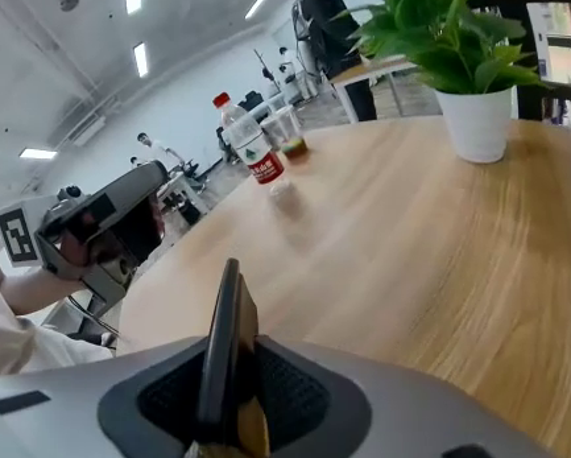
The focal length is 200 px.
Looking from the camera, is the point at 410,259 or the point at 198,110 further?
the point at 198,110

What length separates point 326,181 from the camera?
379 mm

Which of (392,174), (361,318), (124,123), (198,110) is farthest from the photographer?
(198,110)

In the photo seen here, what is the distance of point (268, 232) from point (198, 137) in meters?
5.213

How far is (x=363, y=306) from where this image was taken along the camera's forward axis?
19.1cm

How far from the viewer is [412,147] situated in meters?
0.334

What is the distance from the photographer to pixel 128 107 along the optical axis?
3278mm

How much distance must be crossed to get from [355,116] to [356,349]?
5.981ft

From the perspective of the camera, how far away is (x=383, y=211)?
26.6 cm

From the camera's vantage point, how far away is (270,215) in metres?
0.383

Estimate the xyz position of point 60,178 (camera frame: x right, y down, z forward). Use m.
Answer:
(-4.953, -1.252, 2.639)

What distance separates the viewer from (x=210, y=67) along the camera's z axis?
410.0cm

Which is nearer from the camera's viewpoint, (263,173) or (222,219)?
(263,173)

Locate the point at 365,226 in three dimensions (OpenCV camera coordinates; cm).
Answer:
(10.5, -0.4, 26.3)

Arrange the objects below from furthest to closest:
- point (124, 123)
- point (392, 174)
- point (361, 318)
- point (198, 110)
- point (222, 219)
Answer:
point (198, 110)
point (124, 123)
point (222, 219)
point (392, 174)
point (361, 318)

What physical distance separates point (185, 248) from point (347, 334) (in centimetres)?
42.8

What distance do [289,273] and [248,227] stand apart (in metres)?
0.164

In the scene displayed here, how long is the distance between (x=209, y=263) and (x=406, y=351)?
33.7 centimetres

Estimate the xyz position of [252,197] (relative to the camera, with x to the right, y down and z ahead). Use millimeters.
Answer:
(-80, -79, 488)

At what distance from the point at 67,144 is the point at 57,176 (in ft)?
2.580

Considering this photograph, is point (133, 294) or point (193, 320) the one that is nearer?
point (193, 320)

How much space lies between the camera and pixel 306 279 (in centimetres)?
24.4

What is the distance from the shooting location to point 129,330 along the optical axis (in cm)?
30.8
